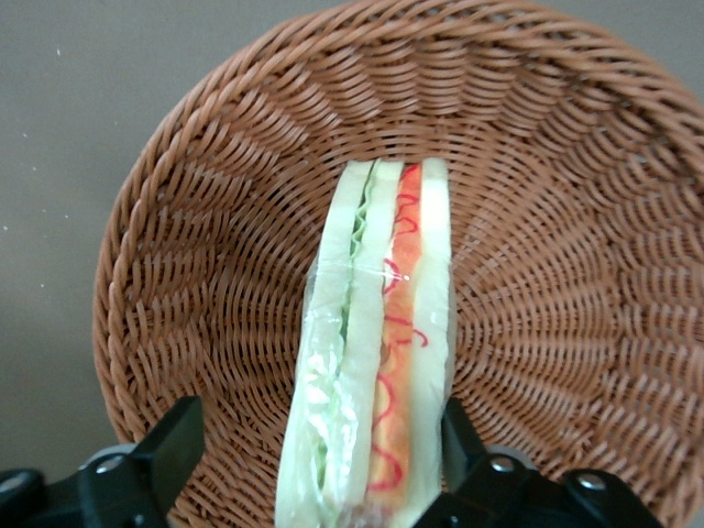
Operator: How far into the scene is the point at (x=459, y=512), counting from the camera?
Robot: 8.4 cm.
Operator: Estimate depth: the basket near (x=197, y=276).
Robot: 22.0 cm.
Operator: In this image, which is closer: the sandwich near (x=381, y=363) or the point at (x=617, y=157)?
Robot: The sandwich near (x=381, y=363).
Operator: Checking: how far is the point at (x=121, y=443) from my camera right now?
Robot: 20.1 cm.
Operator: Estimate the true distance between the point at (x=212, y=158) and the basket near (x=197, y=276).
Robot: 6.5 cm.
